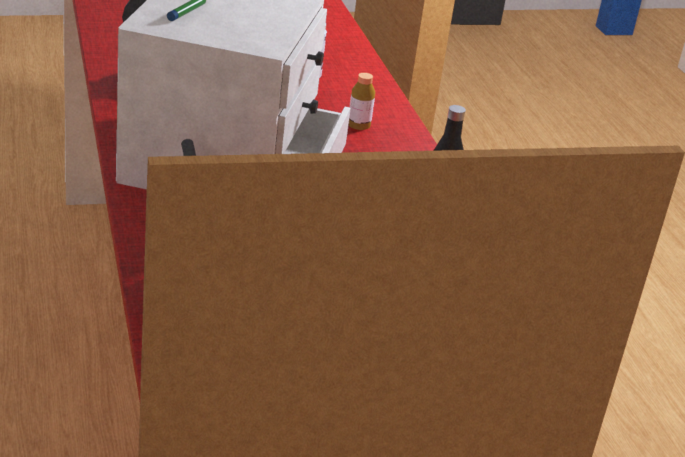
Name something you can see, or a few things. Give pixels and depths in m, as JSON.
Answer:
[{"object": "bottle", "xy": [362, 103], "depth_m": 2.442}]

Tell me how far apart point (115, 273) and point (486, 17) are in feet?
8.34

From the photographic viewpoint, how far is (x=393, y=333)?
5.324 ft

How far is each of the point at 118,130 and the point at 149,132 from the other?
5.9 cm

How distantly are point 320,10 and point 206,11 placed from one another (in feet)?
0.77

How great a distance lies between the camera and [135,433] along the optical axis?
2.72 m

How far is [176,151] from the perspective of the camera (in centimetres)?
211.1

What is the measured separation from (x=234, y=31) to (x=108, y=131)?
42.2cm

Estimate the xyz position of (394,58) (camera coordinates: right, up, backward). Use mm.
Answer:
(161, 526, -3616)

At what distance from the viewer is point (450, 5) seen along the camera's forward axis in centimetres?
336.5

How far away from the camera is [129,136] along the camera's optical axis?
2.12 m

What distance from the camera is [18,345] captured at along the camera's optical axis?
294.2cm

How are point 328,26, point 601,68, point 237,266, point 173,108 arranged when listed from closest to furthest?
point 237,266
point 173,108
point 328,26
point 601,68

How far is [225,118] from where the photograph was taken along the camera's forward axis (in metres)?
2.06

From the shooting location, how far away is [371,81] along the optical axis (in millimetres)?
2434

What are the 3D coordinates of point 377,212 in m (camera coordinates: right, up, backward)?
(0.045, 0.021, -1.504)

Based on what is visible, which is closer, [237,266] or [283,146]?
[237,266]

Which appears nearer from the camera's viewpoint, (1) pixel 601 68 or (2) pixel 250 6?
(2) pixel 250 6
